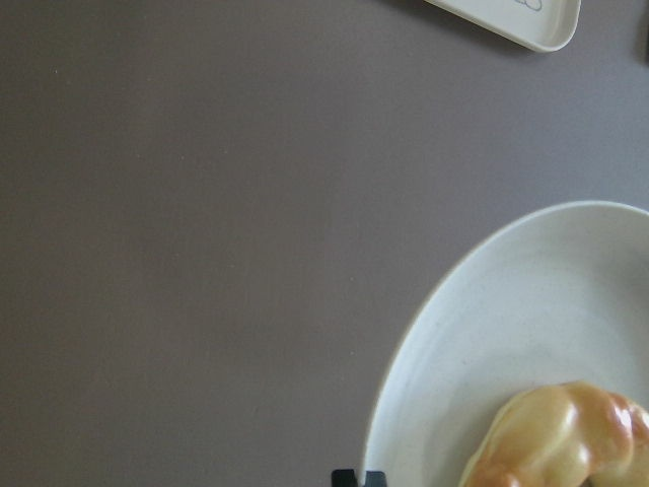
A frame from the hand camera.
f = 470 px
Q: Along the viewing direction, how far away is the point at (109, 453), in centimetres? A rough figure will do. Don't use digits.
A: twenty-eight centimetres
Q: How much further from the lens than the point at (517, 364) is the point at (18, 149), in centimetres? A rough figure will do. Don't use digits.
A: seven centimetres
Q: Where along the depth axis is the point at (359, 283), counting from the camera, in centimetres? A rough figure will do. Don't use digits.
A: thirty-four centimetres
Q: Can you tell if the point at (131, 212) is closer to the camera than the point at (475, 59)?
A: yep
Q: If I drew a straight line from the point at (517, 364) to the point at (475, 59), how long would it be, in centimetres? A rough figure will do. Don't use digits.
A: twenty-six centimetres
